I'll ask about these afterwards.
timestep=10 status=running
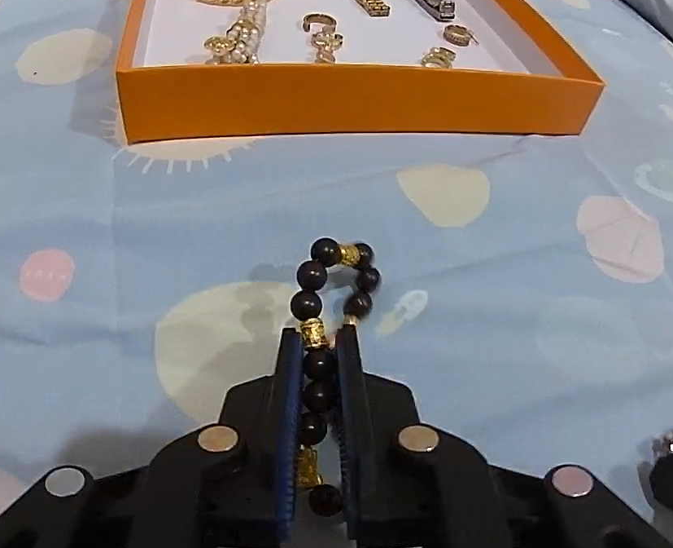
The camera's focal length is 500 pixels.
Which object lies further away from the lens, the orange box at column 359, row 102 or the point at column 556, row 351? The orange box at column 359, row 102 lies farther out.
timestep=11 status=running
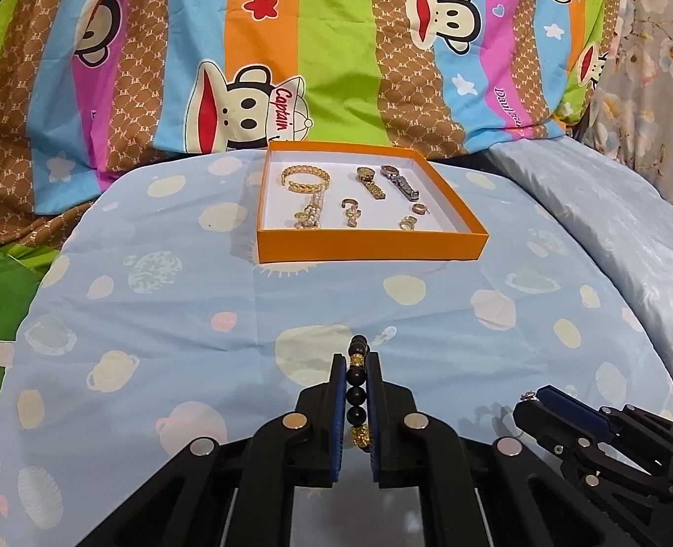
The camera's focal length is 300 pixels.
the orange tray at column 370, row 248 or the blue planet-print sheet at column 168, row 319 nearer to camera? The closer one is the blue planet-print sheet.
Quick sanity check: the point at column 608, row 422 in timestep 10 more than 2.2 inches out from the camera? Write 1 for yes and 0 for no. 1
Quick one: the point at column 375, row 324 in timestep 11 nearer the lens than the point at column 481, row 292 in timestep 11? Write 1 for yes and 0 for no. 1
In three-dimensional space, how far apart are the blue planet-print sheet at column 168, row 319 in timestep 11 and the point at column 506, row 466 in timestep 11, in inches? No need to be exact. Around 9 inches, point to point.
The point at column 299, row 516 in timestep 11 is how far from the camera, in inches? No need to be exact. The depth is 5 inches.
